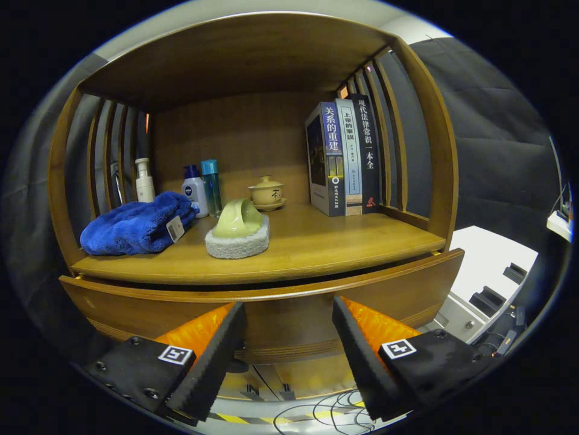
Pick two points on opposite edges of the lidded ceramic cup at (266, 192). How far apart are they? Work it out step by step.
Actual span ≈ 7.5 cm
Opposite edges: (251, 196), (282, 190)
Span in the image = √((282 - 251)² + (196 - 190)²) = 32 px
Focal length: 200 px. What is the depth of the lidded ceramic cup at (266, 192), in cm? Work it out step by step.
Depth = focal length × actual span / span in the image = 200 × 7.5 / 32 = 46.9 cm
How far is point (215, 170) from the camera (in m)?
0.42
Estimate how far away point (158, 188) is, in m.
0.51
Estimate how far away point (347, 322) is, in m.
0.10
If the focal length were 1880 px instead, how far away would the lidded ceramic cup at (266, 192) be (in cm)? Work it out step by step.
Depth = focal length × actual span / span in the image = 1880 × 7.5 / 32 = 440.6 cm
